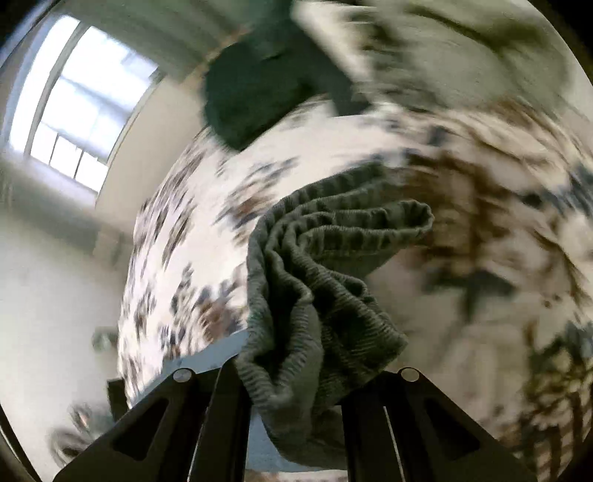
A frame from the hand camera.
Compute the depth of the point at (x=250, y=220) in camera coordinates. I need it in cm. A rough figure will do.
43 centimeters
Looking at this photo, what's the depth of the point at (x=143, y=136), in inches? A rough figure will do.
51 inches
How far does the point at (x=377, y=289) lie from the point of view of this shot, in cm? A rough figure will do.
21 centimeters
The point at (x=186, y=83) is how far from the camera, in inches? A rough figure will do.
43 inches
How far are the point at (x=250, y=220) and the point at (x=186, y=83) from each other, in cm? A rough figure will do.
145 centimeters
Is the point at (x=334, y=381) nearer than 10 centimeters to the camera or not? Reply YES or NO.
YES
